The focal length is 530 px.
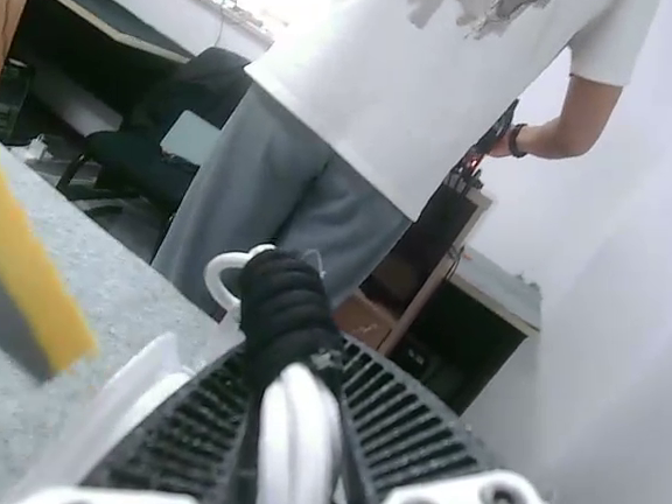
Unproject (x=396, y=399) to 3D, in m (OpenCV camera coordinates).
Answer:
(0.012, 0.029, 0.102)

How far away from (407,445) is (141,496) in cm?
4.3

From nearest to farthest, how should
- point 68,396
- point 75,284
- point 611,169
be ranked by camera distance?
1. point 68,396
2. point 75,284
3. point 611,169

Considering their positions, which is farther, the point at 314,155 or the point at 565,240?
the point at 565,240

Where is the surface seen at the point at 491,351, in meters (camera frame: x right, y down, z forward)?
(0.410, 0.263, 1.392)

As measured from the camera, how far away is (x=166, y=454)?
89 mm

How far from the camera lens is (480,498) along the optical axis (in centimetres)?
7.7

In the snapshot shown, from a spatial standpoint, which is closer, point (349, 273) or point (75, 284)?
point (75, 284)

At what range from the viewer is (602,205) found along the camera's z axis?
5.376ft

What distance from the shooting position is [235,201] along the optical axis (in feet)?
2.55

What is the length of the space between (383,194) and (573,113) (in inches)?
13.16

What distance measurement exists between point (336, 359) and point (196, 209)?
2.383 ft

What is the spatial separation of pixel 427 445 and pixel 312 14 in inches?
28.40

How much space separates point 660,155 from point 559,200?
0.30 metres

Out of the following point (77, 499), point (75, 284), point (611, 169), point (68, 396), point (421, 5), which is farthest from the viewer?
point (611, 169)

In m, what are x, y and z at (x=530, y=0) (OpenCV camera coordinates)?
(0.245, -0.317, 0.670)

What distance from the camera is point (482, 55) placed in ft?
2.27

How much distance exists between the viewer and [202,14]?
201.5 cm

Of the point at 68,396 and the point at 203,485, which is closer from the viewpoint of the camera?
the point at 203,485

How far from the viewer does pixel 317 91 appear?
0.70 m

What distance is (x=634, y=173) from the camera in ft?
5.26

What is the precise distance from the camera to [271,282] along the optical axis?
12.4 cm

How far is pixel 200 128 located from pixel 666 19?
4.726 feet
